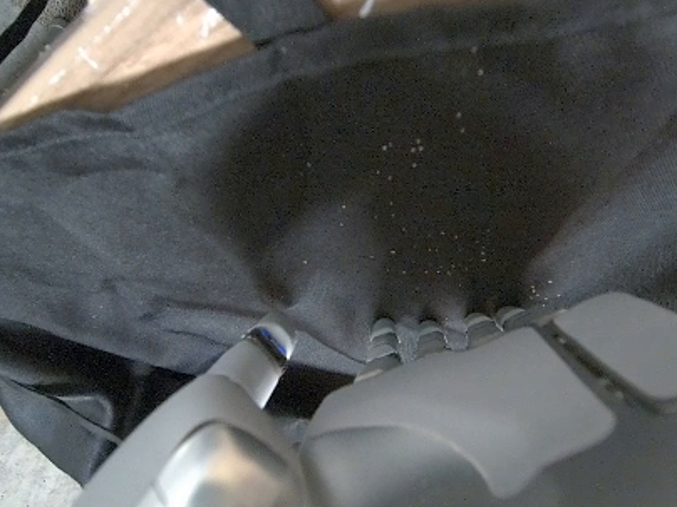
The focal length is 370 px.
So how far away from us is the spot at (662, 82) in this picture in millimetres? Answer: around 68 millimeters
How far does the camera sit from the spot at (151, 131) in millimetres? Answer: around 95 millimeters
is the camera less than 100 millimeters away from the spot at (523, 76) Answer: yes
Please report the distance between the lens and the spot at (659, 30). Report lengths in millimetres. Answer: around 62 millimeters
